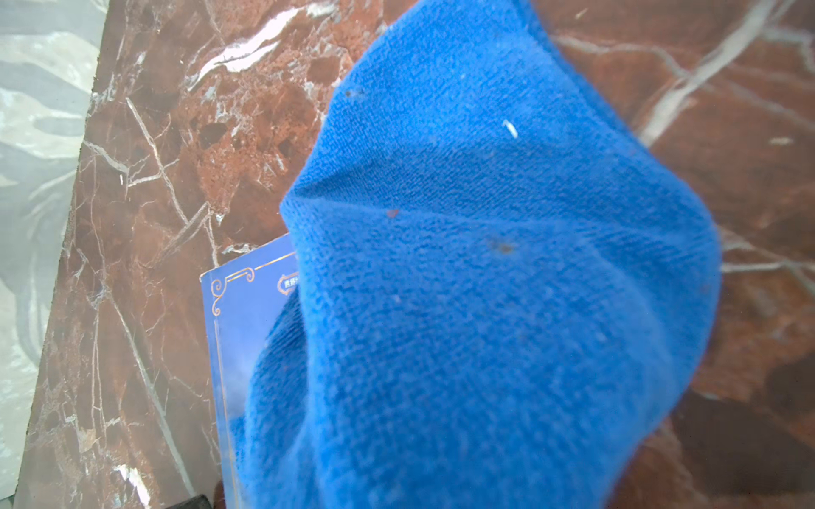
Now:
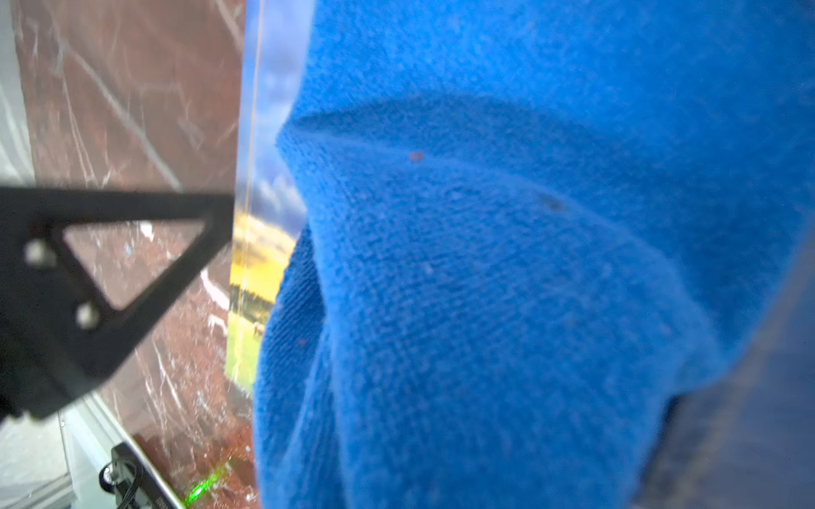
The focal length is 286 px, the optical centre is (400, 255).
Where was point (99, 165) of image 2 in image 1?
[110, 408]
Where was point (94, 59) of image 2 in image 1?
[132, 321]
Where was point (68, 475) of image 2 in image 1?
out of view
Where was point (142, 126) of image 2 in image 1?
[165, 407]
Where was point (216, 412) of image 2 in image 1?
out of view
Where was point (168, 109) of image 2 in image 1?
[194, 412]
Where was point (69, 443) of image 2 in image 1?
out of view
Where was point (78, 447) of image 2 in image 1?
out of view
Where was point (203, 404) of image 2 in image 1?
out of view
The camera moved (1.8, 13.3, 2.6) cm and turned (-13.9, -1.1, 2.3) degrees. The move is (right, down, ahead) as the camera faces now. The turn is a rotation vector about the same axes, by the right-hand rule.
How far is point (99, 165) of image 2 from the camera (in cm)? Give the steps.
Match in image 1: (110, 408)
Lens distortion: small, but non-square pixels can throw off triangulation
Depth by eye ≈ 23.2 cm
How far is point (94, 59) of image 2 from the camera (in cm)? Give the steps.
Match in image 1: (132, 321)
Lens distortion: small, but non-square pixels can throw off triangulation
Depth by eye ≈ 20.5 cm
